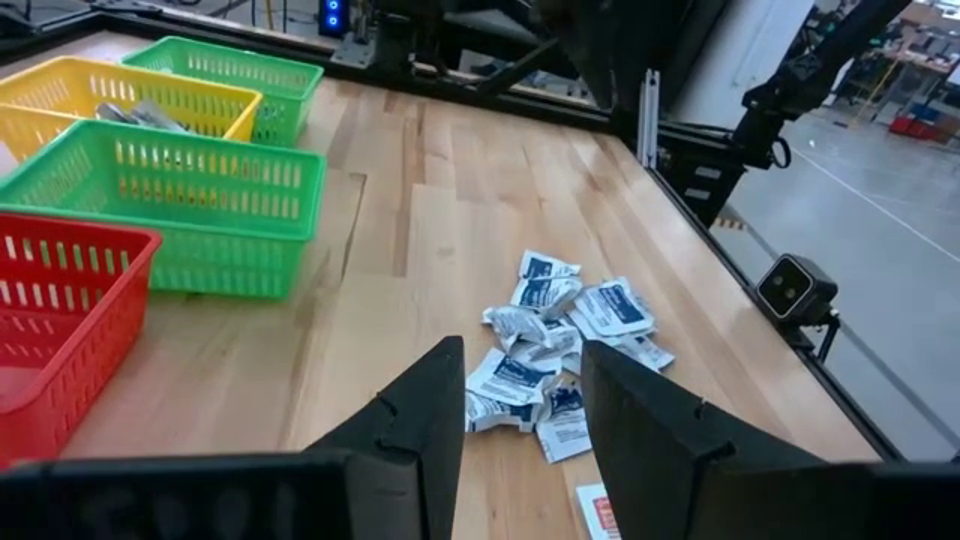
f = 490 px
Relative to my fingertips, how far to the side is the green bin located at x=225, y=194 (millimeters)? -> left by 205 mm
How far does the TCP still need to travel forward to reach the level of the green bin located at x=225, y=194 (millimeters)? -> 263 mm
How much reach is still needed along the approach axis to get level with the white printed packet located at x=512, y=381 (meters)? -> 0.161 m
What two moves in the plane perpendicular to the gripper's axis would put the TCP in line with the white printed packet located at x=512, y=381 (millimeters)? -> right by 6 mm, down by 108 mm
